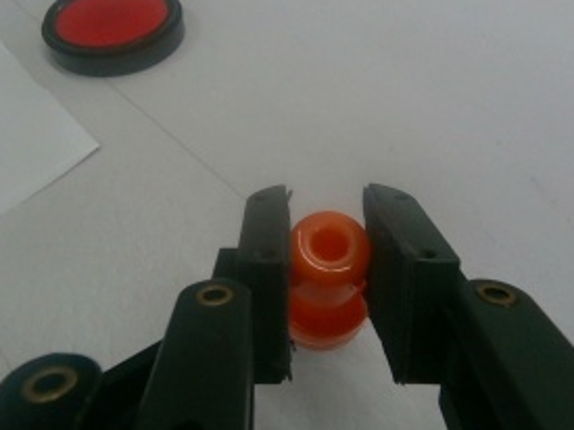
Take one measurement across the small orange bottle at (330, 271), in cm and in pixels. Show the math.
Physical size ≈ 2.9 cm
Endpoints: (330, 211), (330, 347)
Apparent size = 347 - 211 = 136 px
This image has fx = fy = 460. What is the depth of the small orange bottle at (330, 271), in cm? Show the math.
Depth = focal length × physical size / apparent size = 460 × 2.9 / 136 = 9.8 cm
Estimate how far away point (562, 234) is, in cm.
16.2
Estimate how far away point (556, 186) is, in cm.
17.5
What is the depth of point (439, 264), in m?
0.073
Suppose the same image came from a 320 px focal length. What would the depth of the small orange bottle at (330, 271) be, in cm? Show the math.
Depth = focal length × physical size / apparent size = 320 × 2.9 / 136 = 6.8 cm
